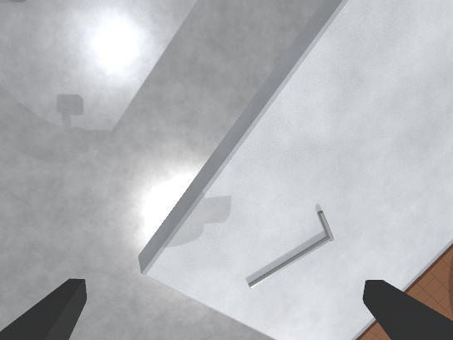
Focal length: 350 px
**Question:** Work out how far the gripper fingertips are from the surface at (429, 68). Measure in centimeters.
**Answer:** The surface at (429, 68) sits 21.0 cm from the gripper's fingertips.

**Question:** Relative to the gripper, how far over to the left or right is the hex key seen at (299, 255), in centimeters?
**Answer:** With respect to the gripper tips, the lateral displacement of the hex key seen at (299, 255) is 6.7 cm to the right.

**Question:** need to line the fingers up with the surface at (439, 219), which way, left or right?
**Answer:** The lateral correction needed for the surface at (439, 219) is to the right.

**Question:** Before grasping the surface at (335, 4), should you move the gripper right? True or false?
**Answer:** true

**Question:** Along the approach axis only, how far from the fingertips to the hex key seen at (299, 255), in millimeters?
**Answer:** To be level with the hex key seen at (299, 255), the gripper must still advance 129 mm.

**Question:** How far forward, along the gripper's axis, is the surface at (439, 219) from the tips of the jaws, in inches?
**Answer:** The remaining forward travel before the fingers are even with the surface at (439, 219) is 6.2 in.

